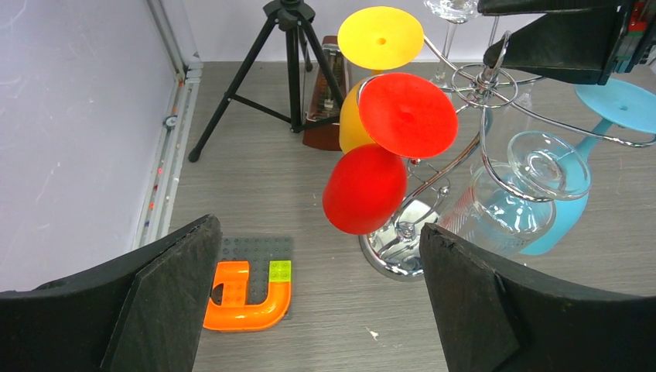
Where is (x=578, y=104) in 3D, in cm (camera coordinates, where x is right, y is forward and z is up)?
(57.3, 75.7, 18.8)

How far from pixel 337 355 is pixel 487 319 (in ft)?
1.400

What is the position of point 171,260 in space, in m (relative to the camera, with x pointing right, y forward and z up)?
(-0.047, 0.100, -0.022)

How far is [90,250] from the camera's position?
0.477 metres

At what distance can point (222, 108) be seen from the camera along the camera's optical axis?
0.547 meters

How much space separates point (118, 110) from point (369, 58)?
1.532ft

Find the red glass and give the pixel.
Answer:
(365, 188)

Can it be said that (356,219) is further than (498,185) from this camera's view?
Yes

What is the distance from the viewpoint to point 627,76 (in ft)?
2.695

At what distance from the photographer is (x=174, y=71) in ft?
2.577

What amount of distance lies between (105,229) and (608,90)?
0.641 meters

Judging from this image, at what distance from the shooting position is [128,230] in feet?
1.901

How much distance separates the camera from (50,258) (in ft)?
1.315

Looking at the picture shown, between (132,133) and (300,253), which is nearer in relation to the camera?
(300,253)

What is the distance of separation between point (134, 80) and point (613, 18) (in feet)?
2.197

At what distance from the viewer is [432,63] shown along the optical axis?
0.815 meters

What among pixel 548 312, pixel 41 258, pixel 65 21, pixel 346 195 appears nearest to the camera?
pixel 548 312

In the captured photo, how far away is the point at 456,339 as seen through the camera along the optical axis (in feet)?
0.353
